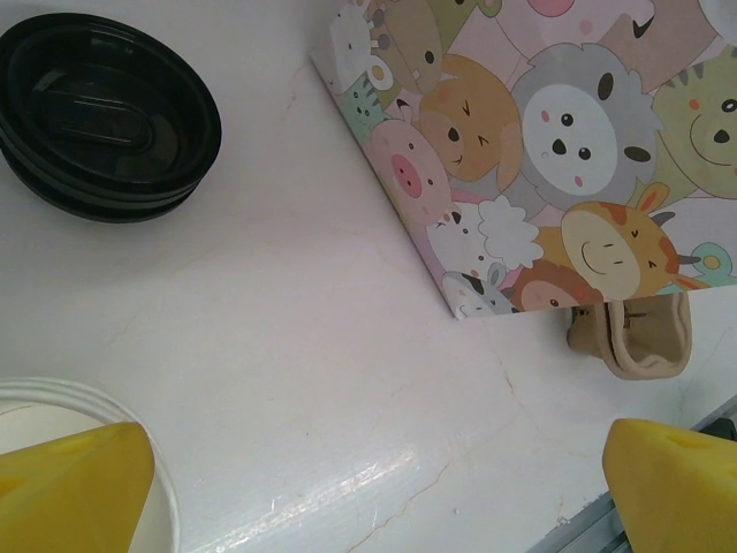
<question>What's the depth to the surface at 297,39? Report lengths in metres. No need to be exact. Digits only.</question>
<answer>0.30</answer>
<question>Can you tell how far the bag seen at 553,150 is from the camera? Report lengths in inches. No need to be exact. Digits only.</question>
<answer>8</answer>
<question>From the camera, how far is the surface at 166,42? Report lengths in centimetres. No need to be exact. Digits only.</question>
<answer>26</answer>
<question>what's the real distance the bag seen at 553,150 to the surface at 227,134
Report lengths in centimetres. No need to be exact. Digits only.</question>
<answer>18</answer>
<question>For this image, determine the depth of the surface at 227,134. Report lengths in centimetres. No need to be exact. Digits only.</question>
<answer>27</answer>
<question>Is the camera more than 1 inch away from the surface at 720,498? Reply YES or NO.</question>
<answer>YES</answer>
